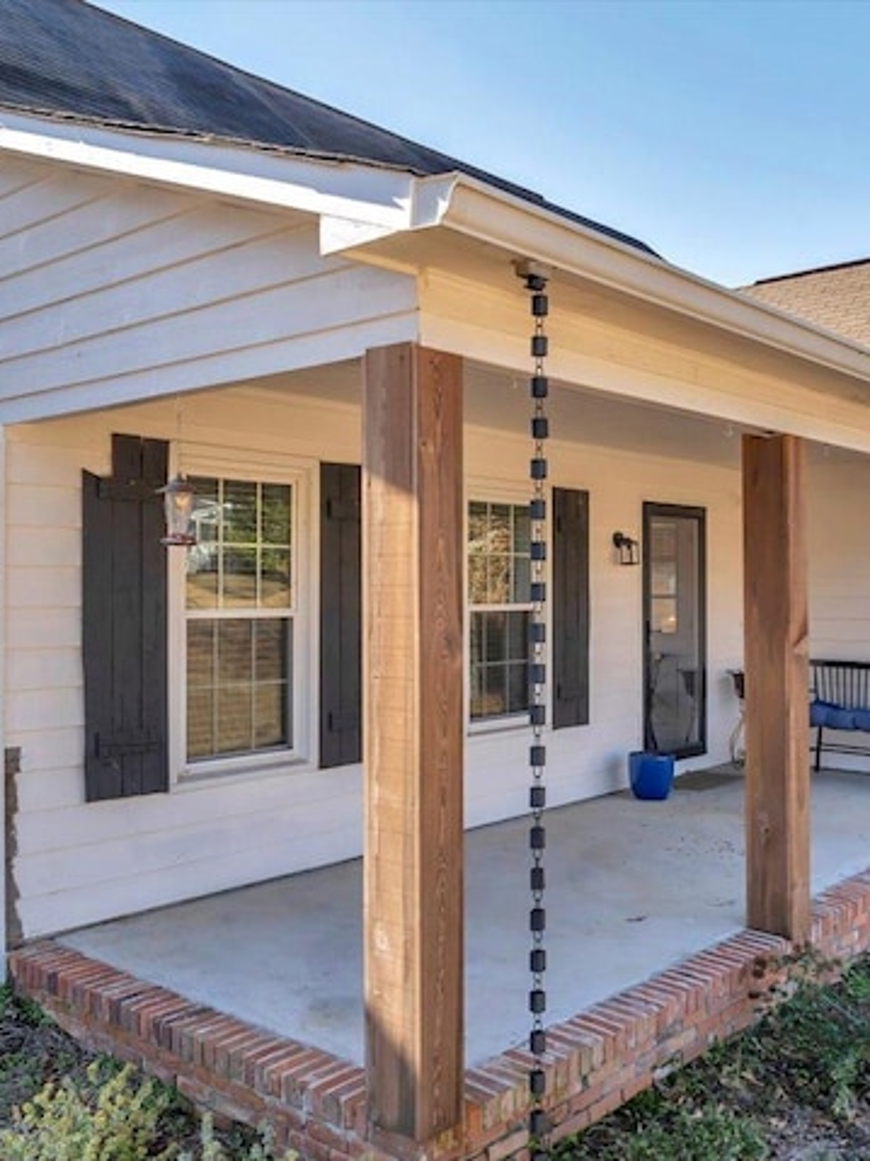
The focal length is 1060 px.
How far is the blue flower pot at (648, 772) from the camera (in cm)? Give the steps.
Opposite edges: (648, 751), (648, 801)
Actual span ~ 32.7 cm
Apparent span = 801 - 751 = 50 px
Distance from the camera = focal length * actual span / apparent span = 1060 * 32.7 / 50 = 693.2 cm
